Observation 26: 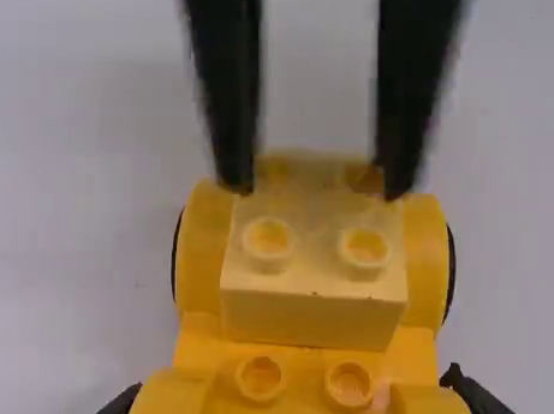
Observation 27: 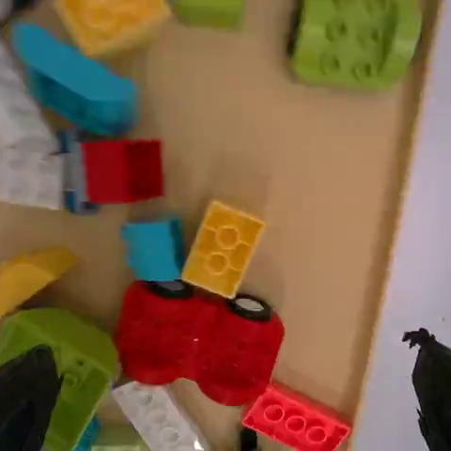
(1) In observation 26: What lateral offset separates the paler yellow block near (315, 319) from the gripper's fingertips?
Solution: 3 millimetres right
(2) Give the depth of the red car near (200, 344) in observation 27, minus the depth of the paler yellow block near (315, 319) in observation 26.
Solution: 127 millimetres
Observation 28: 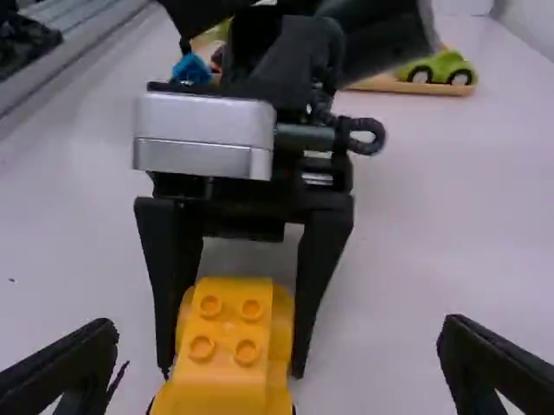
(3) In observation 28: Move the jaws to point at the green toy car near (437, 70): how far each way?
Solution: 192 millimetres right, 49 millimetres up
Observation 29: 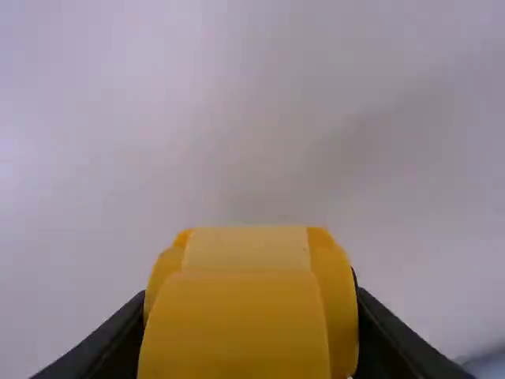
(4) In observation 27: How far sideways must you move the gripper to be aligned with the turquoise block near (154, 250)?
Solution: 44 millimetres left
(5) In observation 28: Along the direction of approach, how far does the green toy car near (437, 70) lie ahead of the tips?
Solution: 375 millimetres
